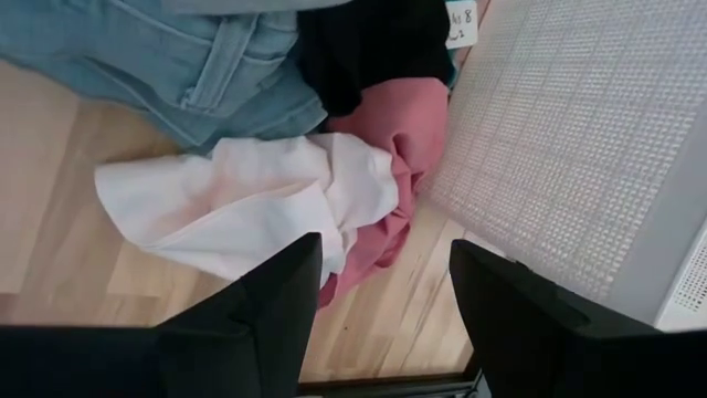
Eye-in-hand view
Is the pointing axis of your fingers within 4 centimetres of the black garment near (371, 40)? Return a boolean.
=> False
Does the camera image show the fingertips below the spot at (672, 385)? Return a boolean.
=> False
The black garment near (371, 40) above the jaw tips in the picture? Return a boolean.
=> True
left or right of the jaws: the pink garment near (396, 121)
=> right
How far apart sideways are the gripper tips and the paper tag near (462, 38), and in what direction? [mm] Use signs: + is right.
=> 79
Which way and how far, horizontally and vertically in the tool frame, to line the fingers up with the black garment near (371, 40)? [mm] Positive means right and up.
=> [1, 70]
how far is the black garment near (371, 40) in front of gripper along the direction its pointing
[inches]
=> 5.4
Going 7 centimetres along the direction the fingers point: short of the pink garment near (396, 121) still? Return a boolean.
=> True
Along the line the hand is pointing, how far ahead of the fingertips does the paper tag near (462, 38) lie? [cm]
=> 22.3
